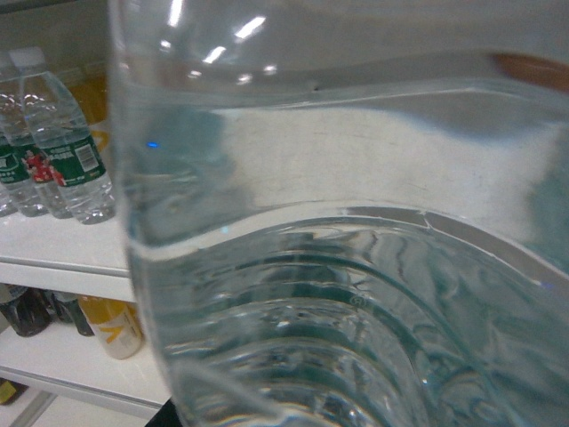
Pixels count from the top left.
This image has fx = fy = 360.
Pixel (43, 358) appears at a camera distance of seventy centimetres.
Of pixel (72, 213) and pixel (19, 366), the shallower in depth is pixel (72, 213).
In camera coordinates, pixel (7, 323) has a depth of eighty-one centimetres.
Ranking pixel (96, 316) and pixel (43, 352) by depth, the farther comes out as pixel (43, 352).
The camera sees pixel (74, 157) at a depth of forty-five centimetres.
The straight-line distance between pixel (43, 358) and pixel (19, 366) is four centimetres.
